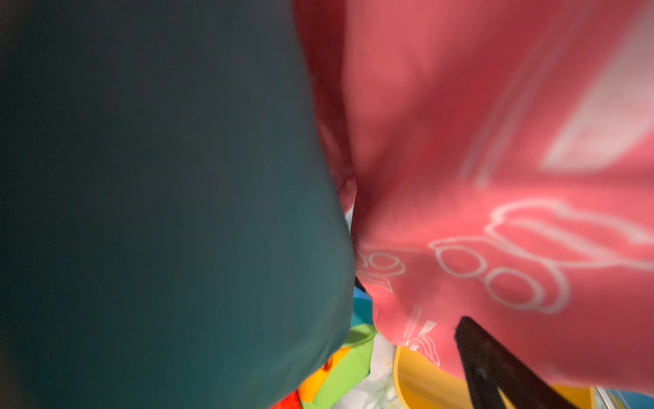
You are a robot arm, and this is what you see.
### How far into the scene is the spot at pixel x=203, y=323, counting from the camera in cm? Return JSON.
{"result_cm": 6}

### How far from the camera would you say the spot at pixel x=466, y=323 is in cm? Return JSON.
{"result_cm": 9}

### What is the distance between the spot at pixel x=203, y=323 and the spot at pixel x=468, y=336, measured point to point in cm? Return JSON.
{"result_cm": 9}

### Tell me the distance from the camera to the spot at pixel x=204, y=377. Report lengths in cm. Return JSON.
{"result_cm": 7}

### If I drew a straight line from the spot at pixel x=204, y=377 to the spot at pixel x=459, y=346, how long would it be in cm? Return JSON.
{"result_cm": 9}

